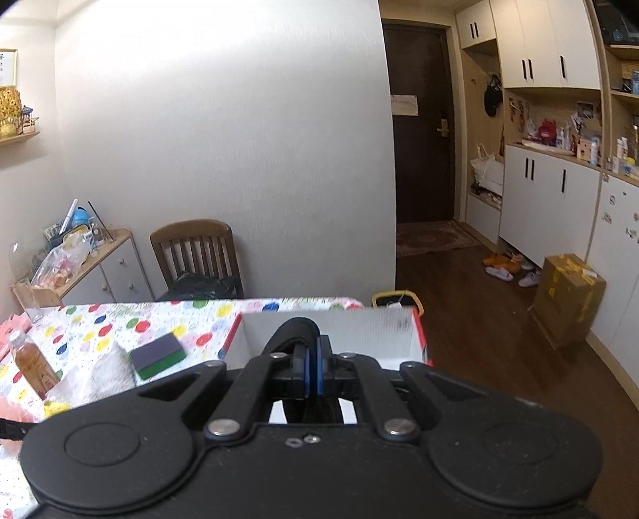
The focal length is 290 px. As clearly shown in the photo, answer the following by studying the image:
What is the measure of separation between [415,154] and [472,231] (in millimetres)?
941

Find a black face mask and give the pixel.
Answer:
[298,329]

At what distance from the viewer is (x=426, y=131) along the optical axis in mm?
2507

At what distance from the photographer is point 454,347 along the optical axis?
143.6 centimetres

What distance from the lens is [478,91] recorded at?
2.12 m

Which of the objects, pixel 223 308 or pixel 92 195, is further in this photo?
pixel 92 195

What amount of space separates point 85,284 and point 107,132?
0.72 meters

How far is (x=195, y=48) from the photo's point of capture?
0.91m

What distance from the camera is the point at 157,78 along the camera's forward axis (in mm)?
953

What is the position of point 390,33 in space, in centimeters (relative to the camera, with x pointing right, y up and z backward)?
(72.2, 222.7, -204.3)

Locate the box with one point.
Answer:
(332, 331)

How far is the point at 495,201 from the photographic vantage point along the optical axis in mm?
2205

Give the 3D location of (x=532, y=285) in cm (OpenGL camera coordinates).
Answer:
(162.5, -9.8, -176.7)

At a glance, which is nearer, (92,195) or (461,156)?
(92,195)

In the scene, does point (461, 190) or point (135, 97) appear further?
point (461, 190)

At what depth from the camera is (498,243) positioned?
2205 mm

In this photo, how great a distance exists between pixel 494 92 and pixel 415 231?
5.416ft

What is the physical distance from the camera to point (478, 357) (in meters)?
1.34

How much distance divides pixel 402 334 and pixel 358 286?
102.3 cm
